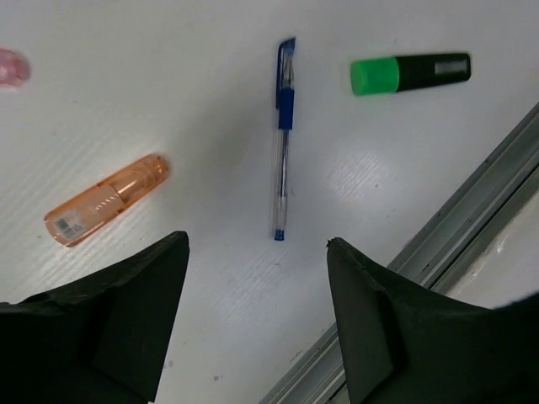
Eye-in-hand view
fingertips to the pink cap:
18.6 cm
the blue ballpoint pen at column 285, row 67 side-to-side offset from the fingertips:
right by 1.6 cm
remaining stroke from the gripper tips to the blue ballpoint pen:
14.7 cm
